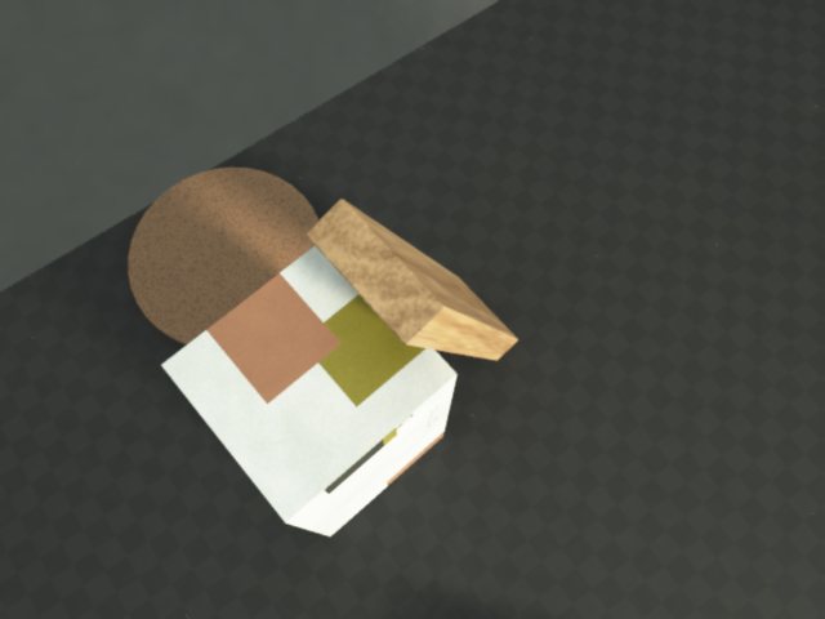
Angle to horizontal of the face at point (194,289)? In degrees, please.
0
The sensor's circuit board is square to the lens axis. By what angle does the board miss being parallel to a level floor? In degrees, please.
19
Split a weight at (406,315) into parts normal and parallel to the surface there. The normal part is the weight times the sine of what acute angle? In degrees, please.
70
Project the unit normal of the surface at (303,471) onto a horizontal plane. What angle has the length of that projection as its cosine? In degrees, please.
90
